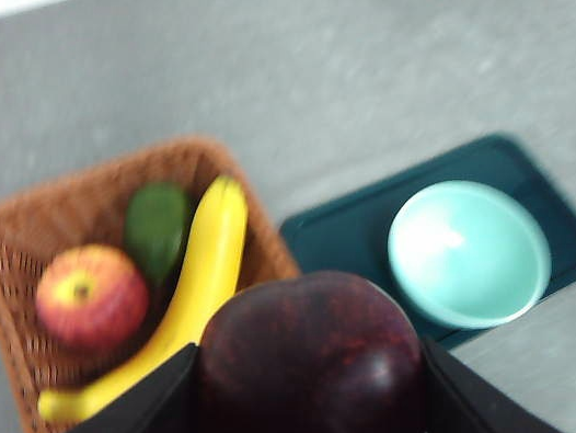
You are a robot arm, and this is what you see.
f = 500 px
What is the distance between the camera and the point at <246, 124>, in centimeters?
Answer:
about 50.0 centimeters
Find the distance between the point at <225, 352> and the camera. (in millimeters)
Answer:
about 104 millimeters
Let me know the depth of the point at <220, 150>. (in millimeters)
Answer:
about 404 millimeters
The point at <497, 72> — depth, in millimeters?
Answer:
about 551 millimeters
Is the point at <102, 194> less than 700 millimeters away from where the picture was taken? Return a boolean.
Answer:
true
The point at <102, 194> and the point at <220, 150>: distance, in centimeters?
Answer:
about 9.6 centimeters
